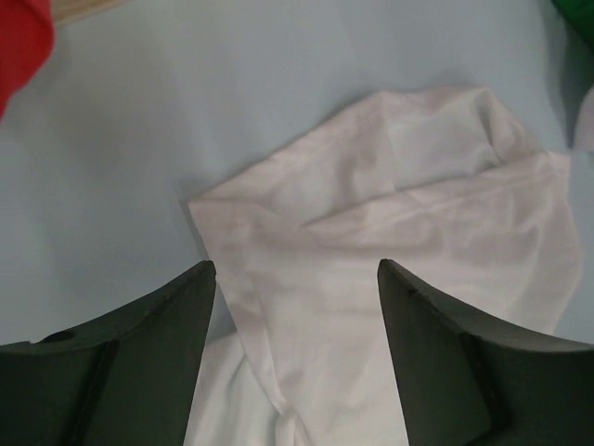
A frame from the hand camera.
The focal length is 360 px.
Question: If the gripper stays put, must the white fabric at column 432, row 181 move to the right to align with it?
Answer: No.

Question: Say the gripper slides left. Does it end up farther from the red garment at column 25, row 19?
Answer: No.

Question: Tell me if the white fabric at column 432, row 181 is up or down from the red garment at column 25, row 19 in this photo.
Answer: Down.

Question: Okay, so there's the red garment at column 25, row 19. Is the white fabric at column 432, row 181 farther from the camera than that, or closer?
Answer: Farther.

